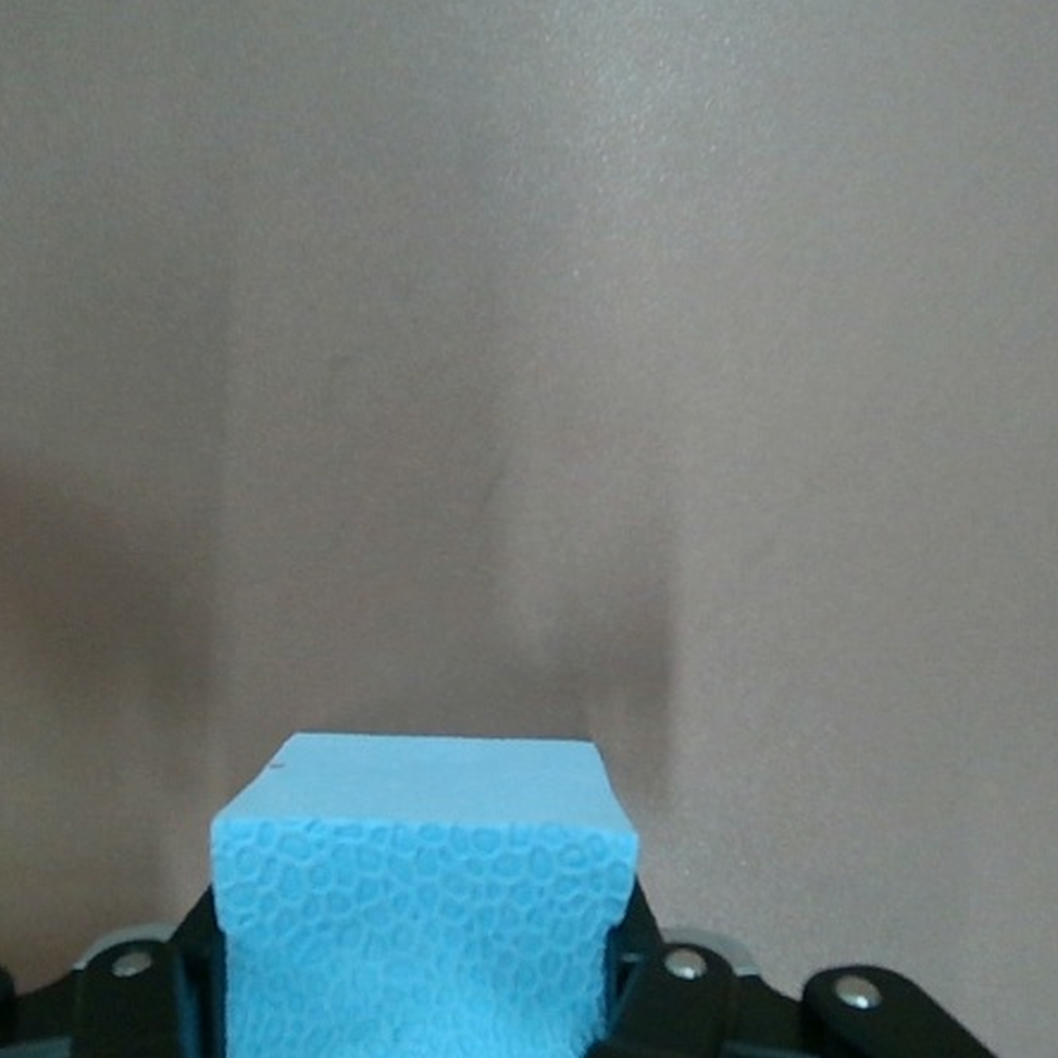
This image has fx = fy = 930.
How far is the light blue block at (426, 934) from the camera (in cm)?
12.1
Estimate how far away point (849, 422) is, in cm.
18.1
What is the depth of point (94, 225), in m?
0.179
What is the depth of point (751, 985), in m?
0.115
